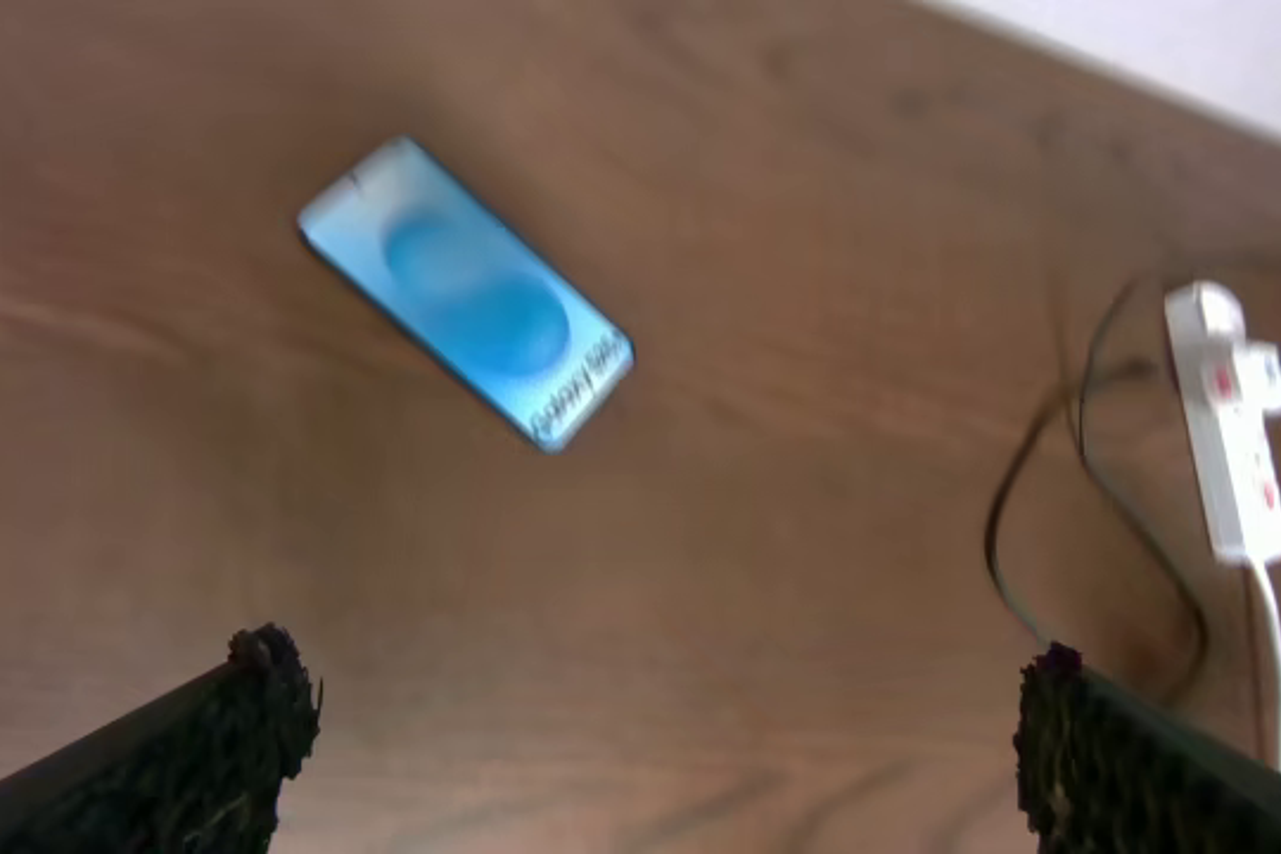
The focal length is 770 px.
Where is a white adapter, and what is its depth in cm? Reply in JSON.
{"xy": [1239, 387], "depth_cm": 53.3}
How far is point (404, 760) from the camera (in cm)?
31.6
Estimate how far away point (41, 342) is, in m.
0.30
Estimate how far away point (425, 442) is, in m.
0.35
